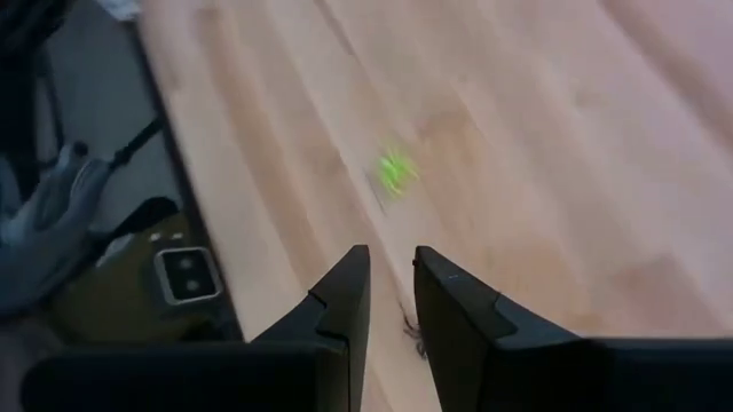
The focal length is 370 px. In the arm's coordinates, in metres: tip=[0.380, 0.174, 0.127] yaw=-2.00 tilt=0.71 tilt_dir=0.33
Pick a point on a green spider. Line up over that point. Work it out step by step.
Green spider: at (394, 172)
Where the gripper would land: (493, 263)
Offset right in the picture: about -0.059 m
Offset up in the picture: about 0.060 m
Picture right, in the arm's axes = (cos(yaw), sin(yaw)) = (cos(-2.00), sin(-2.00)) = (-0.416, -0.909)
Picture up, in the arm's axes = (-sin(yaw), cos(yaw)) = (0.909, -0.416)
Move = offset right * picture right + offset up * picture up = -0.059 * (-0.416, -0.909) + 0.060 * (0.909, -0.416) = (0.079, 0.029) m
Target = tip + move = (0.380, 0.174) + (0.079, 0.029) = (0.459, 0.203) m
Distance to move = sqrt(0.079^2 + 0.029^2) = 0.084 m
Lined up before moving (within 0.02 m)? 0.084 >= 0.02, so no
